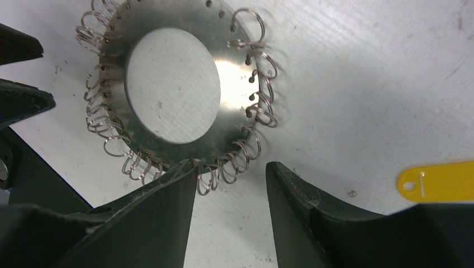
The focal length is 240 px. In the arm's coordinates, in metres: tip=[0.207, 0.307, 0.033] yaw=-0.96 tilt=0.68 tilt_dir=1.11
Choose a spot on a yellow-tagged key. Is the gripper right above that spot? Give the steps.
Yellow-tagged key: pixel (440, 182)
Spot straight below the gripper: (245, 148)
Error right in the image ≈ 0.117 m
Error up in the image ≈ -0.005 m
Image right, in the arm's axes = (cos(yaw), sin(yaw)) = (cos(-0.96), sin(-0.96)) = (0.574, -0.819)
Image up, in the arm's axes = (-sin(yaw), cos(yaw)) = (0.819, 0.574)
Move = error right × image right + error up × image up = 0.117 × (0.574, -0.819) + (-0.005) × (0.819, 0.574) = (0.063, -0.099) m
New position = tip + move = (0.207, 0.307) + (0.063, -0.099) = (0.270, 0.208) m
Distance to move = √(0.063² + (-0.099)²) = 0.117 m
Lined up (within 0.02 m)? 0.117 ≥ 0.02, so no
